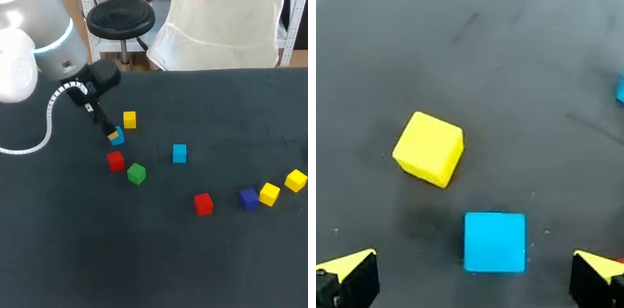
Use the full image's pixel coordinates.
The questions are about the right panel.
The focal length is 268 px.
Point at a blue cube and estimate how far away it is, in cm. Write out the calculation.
Location: (496, 241)
Endpoints: (464, 242), (526, 242)
Size in pixels = 526 − 464 = 62 px
Actual size ≈ 3.1 cm
Depth = focal length × actual size / size in pixels = 268 × 3.1 / 62 = 13.4 cm
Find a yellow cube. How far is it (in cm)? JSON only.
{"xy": [428, 148], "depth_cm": 14.3}
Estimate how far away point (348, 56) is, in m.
0.20
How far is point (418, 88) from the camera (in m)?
0.19
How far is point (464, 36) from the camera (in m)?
0.20
